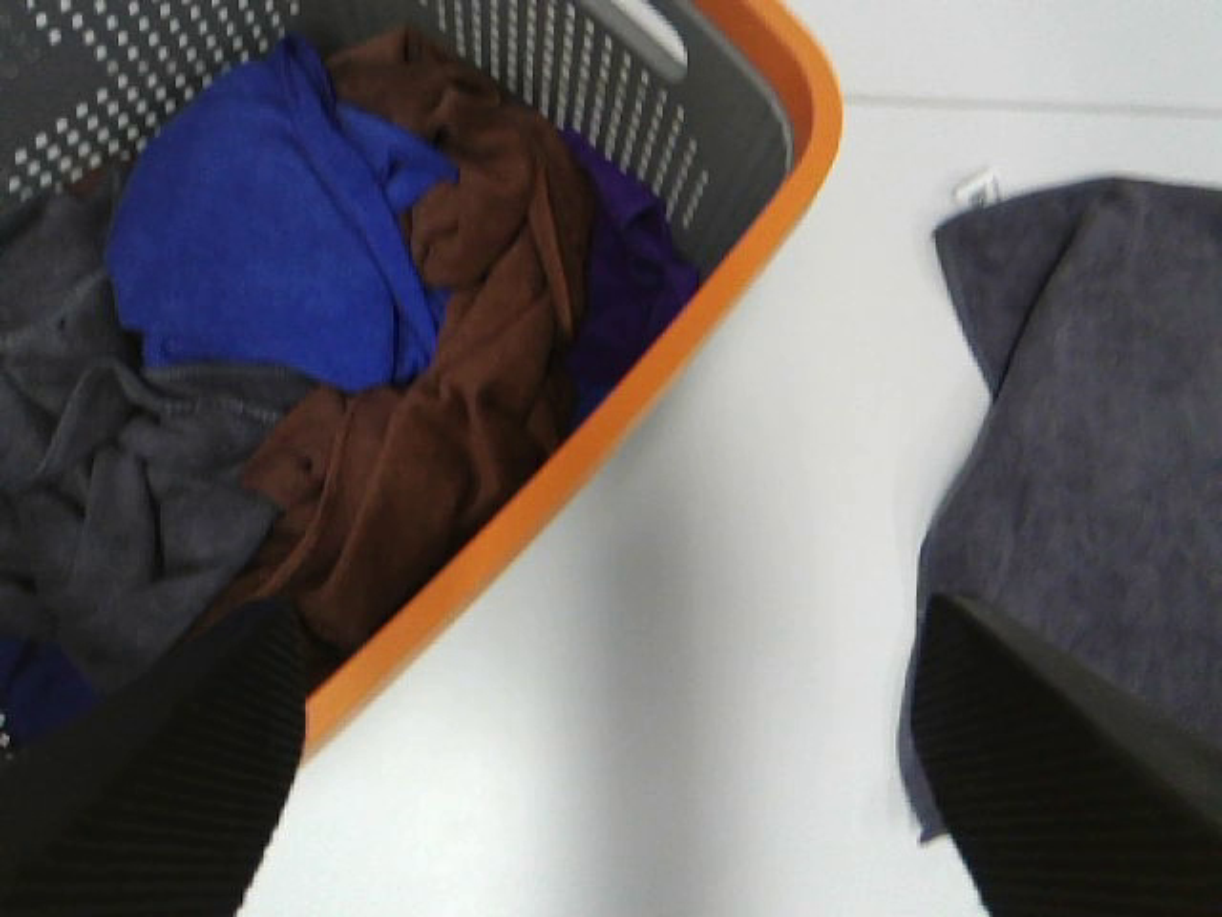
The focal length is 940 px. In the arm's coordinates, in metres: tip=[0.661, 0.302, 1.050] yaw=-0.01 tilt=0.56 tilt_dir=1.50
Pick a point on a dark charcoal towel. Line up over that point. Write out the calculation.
Dark charcoal towel: at (1079, 520)
Where the gripper would land: (562, 621)
Error right in the image ≈ 0.250 m
Error up in the image ≈ 0.052 m
Image right, in the arm's axes = (cos(yaw), sin(yaw)) = (cos(-0.01), sin(-0.01)) = (1.000, -0.010)
Image up, in the arm's axes = (-sin(yaw), cos(yaw)) = (0.010, 1.000)
Move = error right × image right + error up × image up = 0.250 × (1.000, -0.010) + 0.052 × (0.010, 1.000) = (0.251, 0.049) m
Target = tip + move = (0.661, 0.302) + (0.251, 0.049) = (0.912, 0.351) m
Distance to move = √(0.251² + 0.049²) = 0.256 m
Lined up to begin with (within 0.02 m)? 0.256 ≥ 0.02, so no
